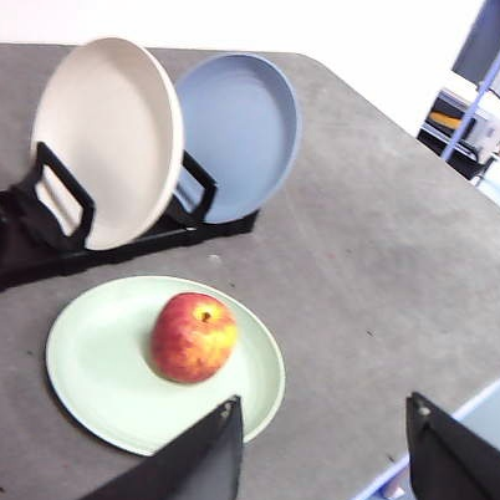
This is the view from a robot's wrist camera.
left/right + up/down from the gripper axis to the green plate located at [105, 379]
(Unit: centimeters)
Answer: It's 18.5 centimeters left and 15.9 centimeters down in the gripper's frame.
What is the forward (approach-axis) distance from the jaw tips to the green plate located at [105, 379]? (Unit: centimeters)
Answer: 30.8 centimeters from the fingertips.
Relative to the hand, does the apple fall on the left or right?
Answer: Left, no doubt.
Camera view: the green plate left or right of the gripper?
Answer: The green plate? left.
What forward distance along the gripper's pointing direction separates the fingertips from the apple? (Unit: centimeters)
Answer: The apple: 31.7 centimeters.
